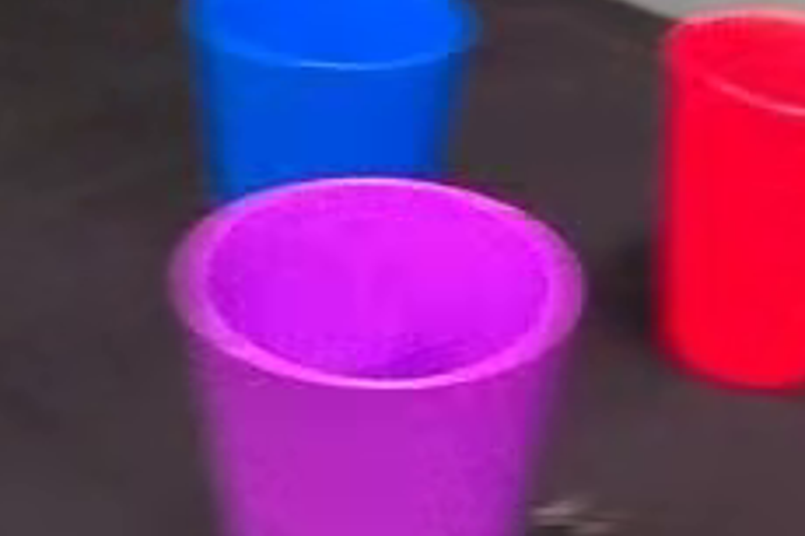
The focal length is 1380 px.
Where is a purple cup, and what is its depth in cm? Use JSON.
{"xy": [379, 429], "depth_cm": 20.5}
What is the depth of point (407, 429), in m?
0.205
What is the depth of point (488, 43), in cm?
53.1
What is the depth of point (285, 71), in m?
0.298
